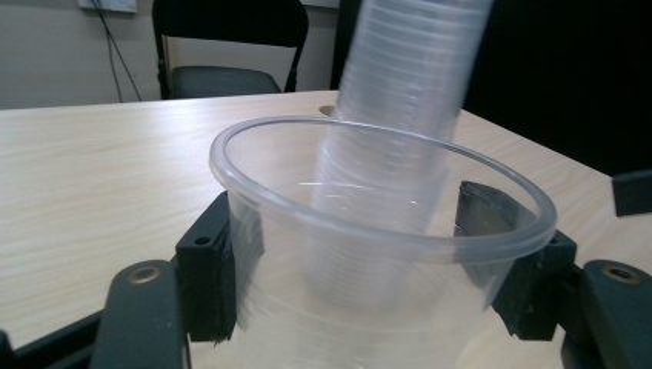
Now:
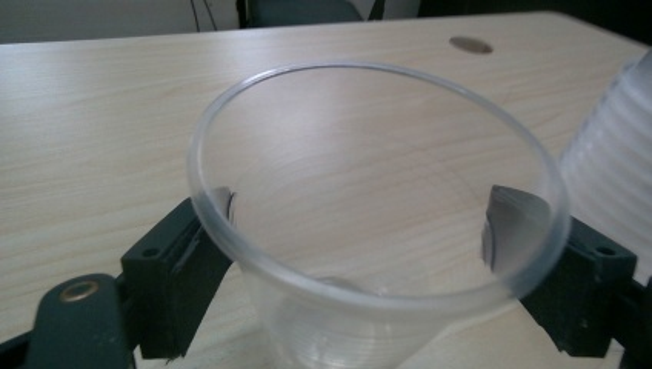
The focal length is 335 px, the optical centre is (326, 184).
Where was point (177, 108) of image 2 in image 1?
[64, 164]
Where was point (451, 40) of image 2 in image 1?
[320, 108]
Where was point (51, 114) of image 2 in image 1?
out of view
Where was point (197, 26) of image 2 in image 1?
[119, 95]
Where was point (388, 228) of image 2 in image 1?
hidden
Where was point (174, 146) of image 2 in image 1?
[55, 194]
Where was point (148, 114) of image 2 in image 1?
[35, 169]
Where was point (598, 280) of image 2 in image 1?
on the gripper
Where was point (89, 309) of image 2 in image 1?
on the gripper
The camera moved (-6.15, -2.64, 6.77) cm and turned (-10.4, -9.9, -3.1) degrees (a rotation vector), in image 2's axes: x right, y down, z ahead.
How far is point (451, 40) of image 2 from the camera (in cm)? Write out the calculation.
Match in image 1: (320, 108)
Lens distortion: small
Without the rotation = (320, 108) rotated by (10.4, 9.9, 3.1) degrees = (386, 40)
Disparity in x = 386 - 451 = -65 px
Pixels from centre = 386 - 326 = 60 px
Depth = (focal length * move right - pixels from centre * move ahead) / disparity = (335 * (-6.15) - 60 * 6.77) / (-65) = (-2060.25 - 406.2) / (-65) = -2466.45 / (-65) = 37.9 cm
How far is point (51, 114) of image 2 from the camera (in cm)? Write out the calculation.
Match in image 1: out of view, so can't triangulate
Estimated depth ~ 21.5 cm
